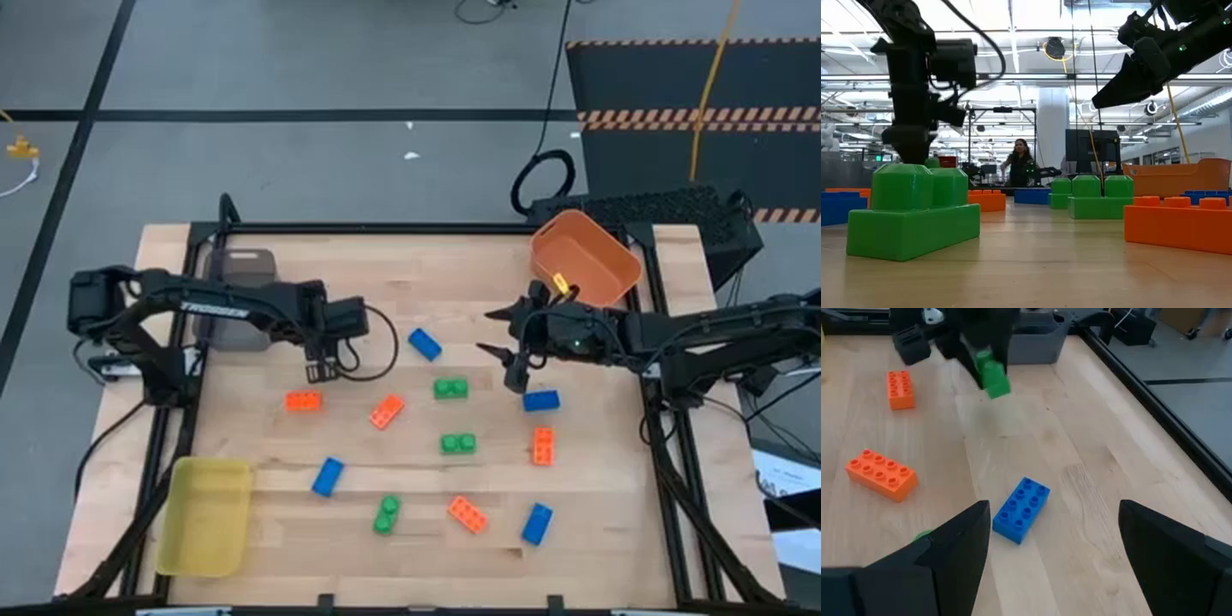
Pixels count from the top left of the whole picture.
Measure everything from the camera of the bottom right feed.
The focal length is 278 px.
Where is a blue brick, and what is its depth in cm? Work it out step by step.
Position in the image: (1021, 507)
Endpoints: (1004, 536), (1036, 482)
Size in pixels = √((1036 − 1004)² + (536 − 482)²) = 63 px
Actual size ≈ 6.5 cm
Depth = focal length × actual size ÷ size in pixels = 278 × 6.5 ÷ 63 = 28.7 cm
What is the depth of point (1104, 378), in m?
0.50
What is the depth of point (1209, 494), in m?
0.34
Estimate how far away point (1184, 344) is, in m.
2.77
